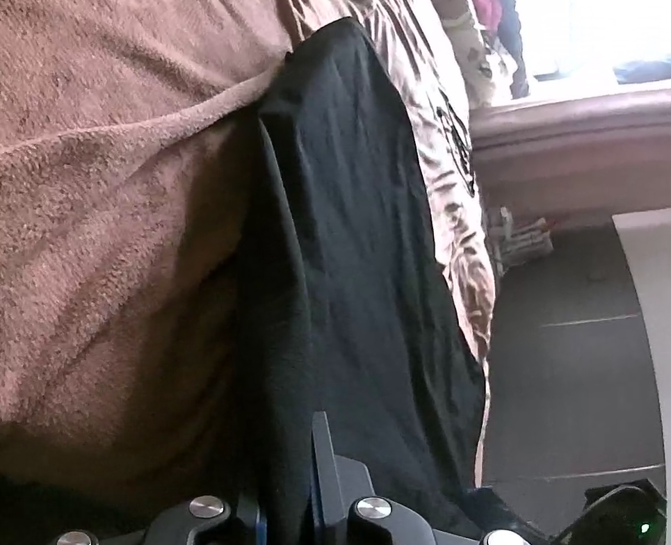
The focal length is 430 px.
Input: whether point (387, 341) is farther from the viewer than point (605, 96)
Format: JSON
Output: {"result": false}
Input: distance from camera to point (33, 167), in cm? Format: JSON
Output: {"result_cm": 8.2}
Input: Which one's further back, point (85, 402) or point (132, 91)? Format: JSON
Output: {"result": "point (132, 91)"}
Input: Would you say point (247, 543) is behind point (507, 340), depth-wise, from the camera's view? Format: JSON
Output: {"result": false}
